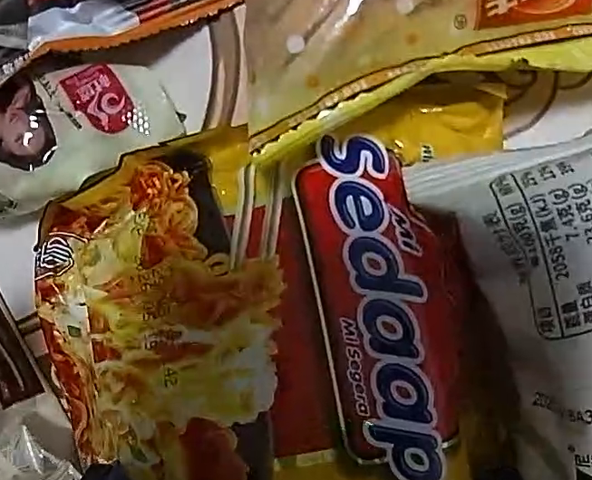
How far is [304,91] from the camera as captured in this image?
0.101 metres

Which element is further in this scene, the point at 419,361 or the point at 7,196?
the point at 7,196

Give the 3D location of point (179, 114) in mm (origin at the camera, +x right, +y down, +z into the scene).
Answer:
(-28, -31, 132)

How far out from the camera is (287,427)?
0.096 m

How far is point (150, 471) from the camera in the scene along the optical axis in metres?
0.105

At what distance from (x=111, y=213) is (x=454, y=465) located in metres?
0.084

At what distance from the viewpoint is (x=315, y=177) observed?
0.101m

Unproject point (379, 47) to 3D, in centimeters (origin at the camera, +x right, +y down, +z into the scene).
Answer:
(1.5, -3.6, 10.0)

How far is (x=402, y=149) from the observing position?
0.340ft

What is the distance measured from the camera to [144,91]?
134 millimetres

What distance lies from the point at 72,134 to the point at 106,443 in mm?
77

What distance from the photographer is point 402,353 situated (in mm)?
93

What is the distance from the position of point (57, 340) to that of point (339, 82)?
0.080m

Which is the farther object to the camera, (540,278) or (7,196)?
(7,196)

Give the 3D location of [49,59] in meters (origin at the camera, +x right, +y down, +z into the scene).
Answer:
(-0.066, -0.051, 0.137)

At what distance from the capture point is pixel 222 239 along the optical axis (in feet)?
0.345

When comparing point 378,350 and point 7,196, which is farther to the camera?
point 7,196

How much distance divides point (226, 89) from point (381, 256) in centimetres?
6.0

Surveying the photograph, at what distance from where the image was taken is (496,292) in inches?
3.75

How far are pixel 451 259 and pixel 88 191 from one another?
0.255ft
